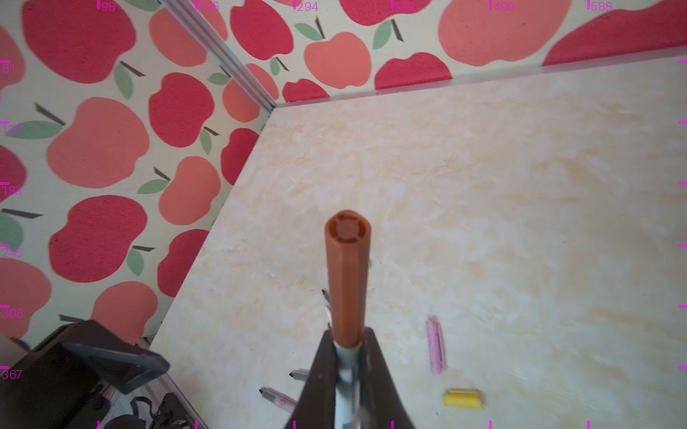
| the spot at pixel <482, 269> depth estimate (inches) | 12.9 |
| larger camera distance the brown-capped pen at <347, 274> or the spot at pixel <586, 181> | spot at pixel <586, 181> |
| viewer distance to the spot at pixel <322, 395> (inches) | 2.5 |
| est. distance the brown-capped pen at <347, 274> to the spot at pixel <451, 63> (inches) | 22.0 |
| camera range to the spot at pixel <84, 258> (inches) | 20.4 |
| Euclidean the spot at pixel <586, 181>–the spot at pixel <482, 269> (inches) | 6.7 |
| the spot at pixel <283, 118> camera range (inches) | 29.2 |
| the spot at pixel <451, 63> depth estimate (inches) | 19.4 |
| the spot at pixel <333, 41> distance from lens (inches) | 21.7 |
